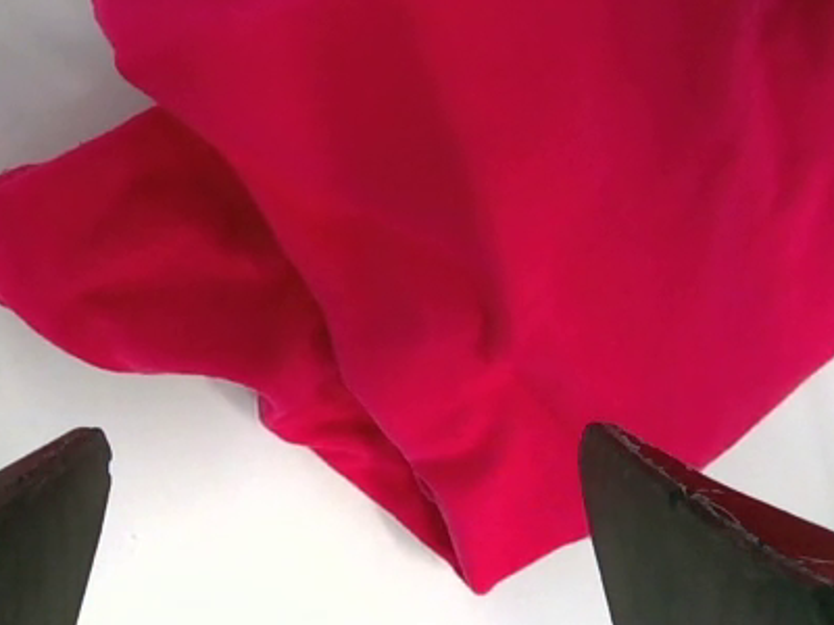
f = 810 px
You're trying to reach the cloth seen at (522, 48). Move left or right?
Right.
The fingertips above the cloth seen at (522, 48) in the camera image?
No.
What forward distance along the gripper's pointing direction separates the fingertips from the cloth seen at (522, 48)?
7.6 centimetres.
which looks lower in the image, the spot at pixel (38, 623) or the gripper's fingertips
The spot at pixel (38, 623).
